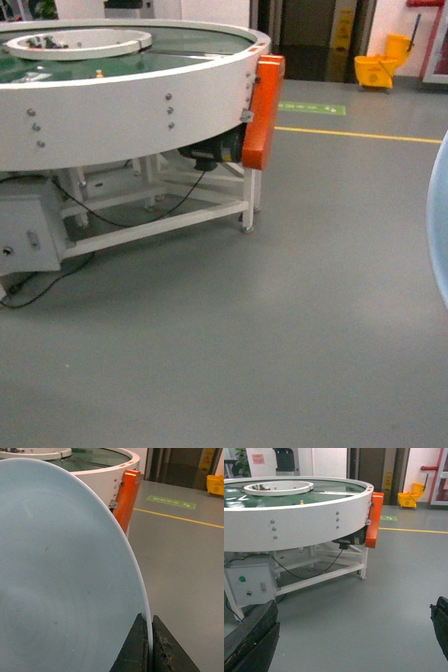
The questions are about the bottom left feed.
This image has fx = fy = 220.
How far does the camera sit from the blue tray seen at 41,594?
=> 0.132 metres
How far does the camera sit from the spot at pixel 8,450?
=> 1.720 metres
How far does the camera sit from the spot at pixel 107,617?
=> 0.110 metres
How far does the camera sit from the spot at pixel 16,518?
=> 0.145 metres
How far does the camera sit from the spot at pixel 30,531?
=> 0.140 metres
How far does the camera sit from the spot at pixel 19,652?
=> 0.136 metres
